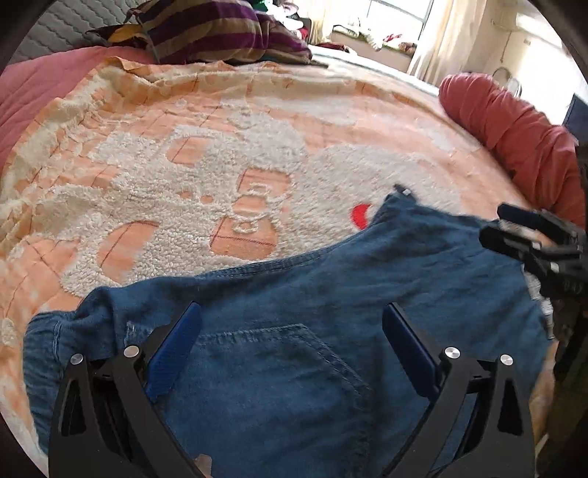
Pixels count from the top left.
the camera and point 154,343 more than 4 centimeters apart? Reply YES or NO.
YES
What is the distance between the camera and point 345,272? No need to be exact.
Somewhere near 14 centimeters.
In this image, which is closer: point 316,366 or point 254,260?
Point 316,366 is closer.
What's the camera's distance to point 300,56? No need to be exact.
53 centimeters from the camera.
